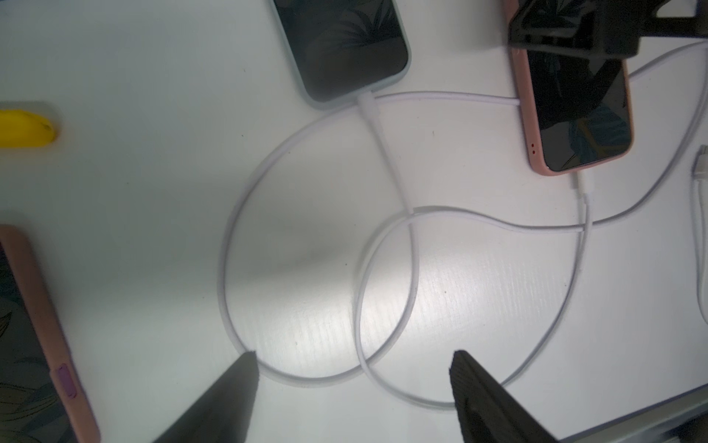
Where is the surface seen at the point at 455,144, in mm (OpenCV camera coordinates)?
(73, -50, 176)

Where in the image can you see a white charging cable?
[584, 186]

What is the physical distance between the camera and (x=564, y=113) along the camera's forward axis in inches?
6.65

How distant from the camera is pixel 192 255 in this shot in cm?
16.1

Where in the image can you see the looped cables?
[285,377]

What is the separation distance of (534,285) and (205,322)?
236 millimetres

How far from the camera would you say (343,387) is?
17.6 cm

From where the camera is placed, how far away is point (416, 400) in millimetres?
181

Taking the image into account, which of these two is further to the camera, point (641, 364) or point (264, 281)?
point (641, 364)

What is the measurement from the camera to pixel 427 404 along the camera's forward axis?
18.2cm

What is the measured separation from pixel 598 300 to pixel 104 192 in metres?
0.36

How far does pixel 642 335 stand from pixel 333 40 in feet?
1.03

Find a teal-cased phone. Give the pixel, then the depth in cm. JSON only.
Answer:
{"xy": [341, 46], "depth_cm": 15.5}

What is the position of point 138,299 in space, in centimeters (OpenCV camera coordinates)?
(-13.8, 4.8, 15.9)

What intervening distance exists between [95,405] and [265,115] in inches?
8.13

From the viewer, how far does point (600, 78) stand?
170mm

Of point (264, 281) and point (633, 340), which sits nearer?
point (264, 281)

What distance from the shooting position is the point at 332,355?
0.17 m

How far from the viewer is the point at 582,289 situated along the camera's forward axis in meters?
0.19

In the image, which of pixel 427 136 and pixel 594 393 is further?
pixel 594 393
